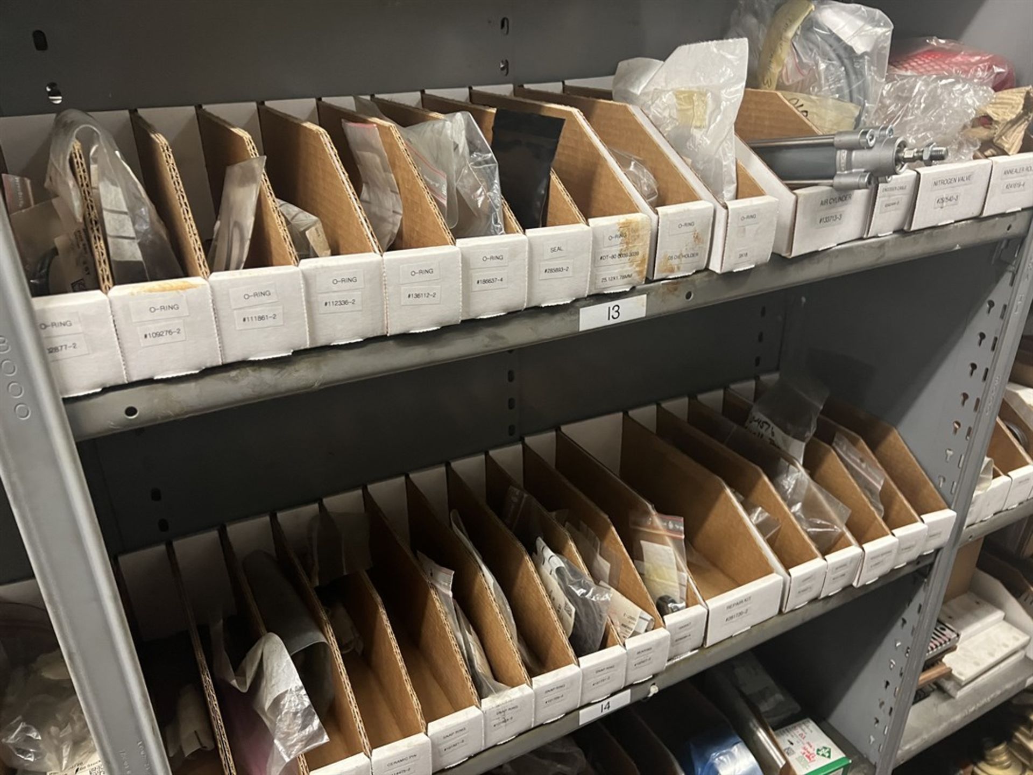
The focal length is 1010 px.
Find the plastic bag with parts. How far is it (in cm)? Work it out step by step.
Location: (692, 103)
Edges: (667, 57), (734, 197)
Span in the image = sqrt((734 - 667)^2 + (197 - 57)^2) = 155 px
Physical span ≈ 18.5 cm
Distance from the camera = focal length * physical span / span in the image = 1010 * 18.5 / 155 = 120.5 cm
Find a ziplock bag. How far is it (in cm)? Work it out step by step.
Location: (110, 199)
Edges: (56, 119), (159, 278)
Span in the image = sqrt((159 - 56)^2 + (278 - 119)^2) = 189 px
Physical span ≈ 17.3 cm
Distance from the camera = focal length * physical span / span in the image = 1010 * 17.3 / 189 = 92.4 cm
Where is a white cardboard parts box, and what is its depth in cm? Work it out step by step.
Location: (416, 233)
Edges: (350, 97), (443, 324)
Span in the image = sqrt((443 - 350)^2 + (324 - 97)^2) = 245 px
Physical span ≈ 23.8 cm
Distance from the camera = focal length * physical span / span in the image = 1010 * 23.8 / 245 = 98.1 cm
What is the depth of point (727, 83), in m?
1.18
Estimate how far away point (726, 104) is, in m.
1.18
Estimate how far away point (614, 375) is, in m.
1.69
